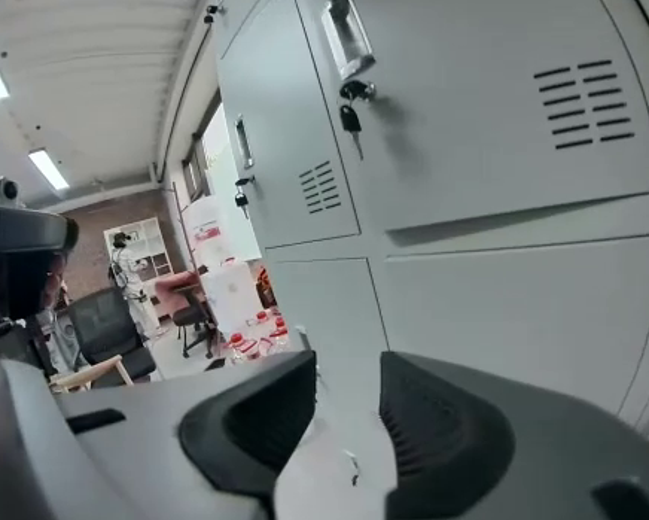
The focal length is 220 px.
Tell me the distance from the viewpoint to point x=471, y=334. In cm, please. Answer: About 20.9 cm from the camera.
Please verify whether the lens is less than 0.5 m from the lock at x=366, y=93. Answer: Yes
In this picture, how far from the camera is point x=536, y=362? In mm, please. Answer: About 161 mm.
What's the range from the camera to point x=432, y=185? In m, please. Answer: About 0.183 m from the camera.
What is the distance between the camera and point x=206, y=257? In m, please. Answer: Roughly 1.480 m.
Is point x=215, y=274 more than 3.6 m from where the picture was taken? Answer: No
